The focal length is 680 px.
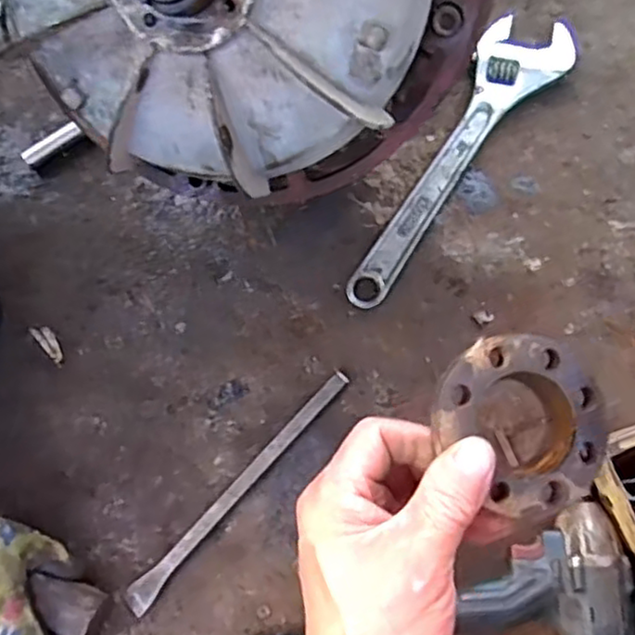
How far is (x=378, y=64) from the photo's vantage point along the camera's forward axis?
15.23 inches

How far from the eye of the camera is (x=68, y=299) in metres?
0.699

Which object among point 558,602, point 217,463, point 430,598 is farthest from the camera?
point 217,463

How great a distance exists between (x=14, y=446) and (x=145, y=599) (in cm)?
19.8

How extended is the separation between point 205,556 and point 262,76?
1.411ft

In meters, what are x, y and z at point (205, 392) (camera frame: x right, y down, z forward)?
(-0.110, 0.073, 0.666)

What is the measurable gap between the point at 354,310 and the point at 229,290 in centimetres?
12.9

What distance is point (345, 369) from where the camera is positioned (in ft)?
2.158

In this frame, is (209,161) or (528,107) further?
(528,107)

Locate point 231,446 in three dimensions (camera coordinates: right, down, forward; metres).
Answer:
(-0.082, 0.123, 0.652)

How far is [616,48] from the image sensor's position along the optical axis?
2.413ft

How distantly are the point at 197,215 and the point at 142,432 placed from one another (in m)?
0.228

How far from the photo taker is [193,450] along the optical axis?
0.653m

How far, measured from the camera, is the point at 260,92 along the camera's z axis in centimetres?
38.9

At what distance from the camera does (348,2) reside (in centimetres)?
36.6

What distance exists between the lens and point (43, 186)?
0.734 meters

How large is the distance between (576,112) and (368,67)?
419 mm

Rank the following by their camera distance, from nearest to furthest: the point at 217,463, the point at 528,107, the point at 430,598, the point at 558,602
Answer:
the point at 430,598
the point at 558,602
the point at 217,463
the point at 528,107

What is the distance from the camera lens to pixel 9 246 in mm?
715

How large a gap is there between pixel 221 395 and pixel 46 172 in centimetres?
31.5

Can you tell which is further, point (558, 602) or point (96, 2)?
point (558, 602)

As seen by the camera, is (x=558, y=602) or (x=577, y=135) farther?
(x=577, y=135)

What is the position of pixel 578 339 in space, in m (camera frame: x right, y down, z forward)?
(0.255, 0.022, 0.661)
